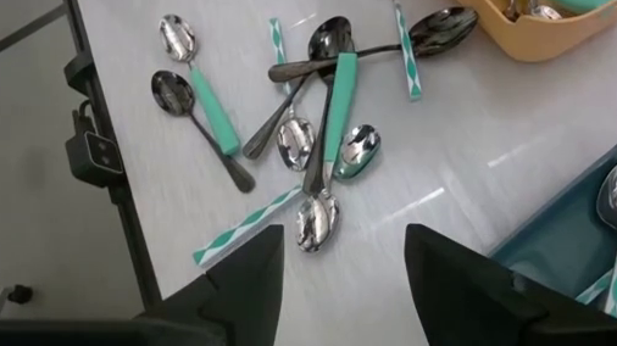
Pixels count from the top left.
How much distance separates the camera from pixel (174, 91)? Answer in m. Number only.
0.421
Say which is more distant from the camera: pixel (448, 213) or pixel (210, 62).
pixel (210, 62)
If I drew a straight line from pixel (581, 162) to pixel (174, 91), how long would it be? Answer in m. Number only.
0.389
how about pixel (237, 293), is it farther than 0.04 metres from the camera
Yes.
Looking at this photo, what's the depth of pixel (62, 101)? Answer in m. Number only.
1.590
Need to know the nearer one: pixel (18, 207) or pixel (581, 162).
pixel (581, 162)
